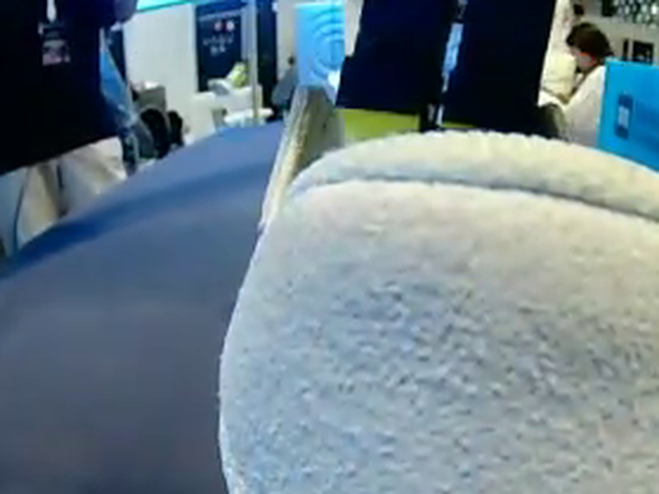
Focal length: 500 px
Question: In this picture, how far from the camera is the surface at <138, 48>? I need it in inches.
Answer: 152.3 inches

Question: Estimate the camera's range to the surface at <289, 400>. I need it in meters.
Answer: 0.054 meters

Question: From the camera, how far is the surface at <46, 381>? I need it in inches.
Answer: 8.9 inches

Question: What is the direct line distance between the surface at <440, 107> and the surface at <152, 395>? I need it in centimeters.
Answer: 17.0 centimeters

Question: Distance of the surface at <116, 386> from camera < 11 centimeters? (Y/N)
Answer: N

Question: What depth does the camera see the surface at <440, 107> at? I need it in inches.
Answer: 4.7 inches

